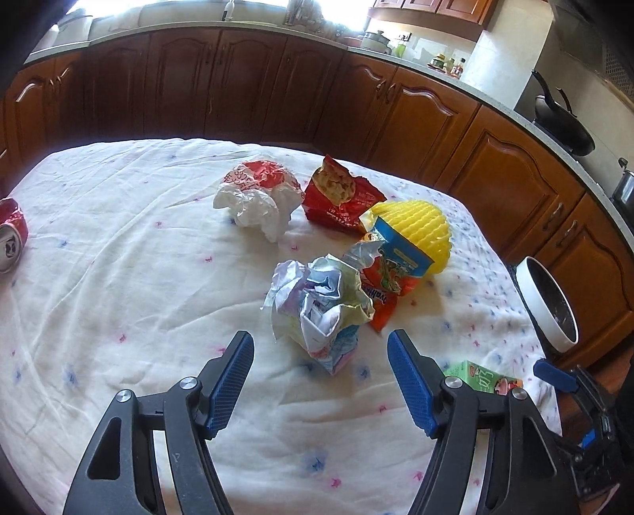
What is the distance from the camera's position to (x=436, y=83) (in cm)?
70.5

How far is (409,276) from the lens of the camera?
0.215 m

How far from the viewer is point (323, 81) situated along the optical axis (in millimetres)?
1166

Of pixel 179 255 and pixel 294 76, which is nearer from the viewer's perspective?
pixel 179 255

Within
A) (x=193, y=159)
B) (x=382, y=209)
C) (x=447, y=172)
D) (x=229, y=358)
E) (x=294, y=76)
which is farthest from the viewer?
(x=294, y=76)

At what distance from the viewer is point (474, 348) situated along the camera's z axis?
0.221m

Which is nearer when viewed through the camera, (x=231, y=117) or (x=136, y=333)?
(x=136, y=333)

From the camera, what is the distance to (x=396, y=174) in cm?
101.3

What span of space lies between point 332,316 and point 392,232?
107 mm

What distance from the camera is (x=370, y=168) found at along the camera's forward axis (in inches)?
45.46

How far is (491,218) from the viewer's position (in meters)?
0.669

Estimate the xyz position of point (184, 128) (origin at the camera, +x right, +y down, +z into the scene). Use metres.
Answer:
(-0.741, -0.736, 1.073)

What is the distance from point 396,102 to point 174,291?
1141 mm

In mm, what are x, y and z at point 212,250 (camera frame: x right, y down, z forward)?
(-98, -10, 216)

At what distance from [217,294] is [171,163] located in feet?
0.778

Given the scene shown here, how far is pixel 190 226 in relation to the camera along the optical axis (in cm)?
22.8

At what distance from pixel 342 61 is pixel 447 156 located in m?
0.903

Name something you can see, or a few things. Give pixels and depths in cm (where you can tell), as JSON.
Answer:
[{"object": "crushed red can", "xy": [10, 238]}, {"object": "yellow ribbed foam fruit net", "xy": [420, 230]}, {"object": "red noodle packet", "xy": [341, 198], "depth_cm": 25.4}]
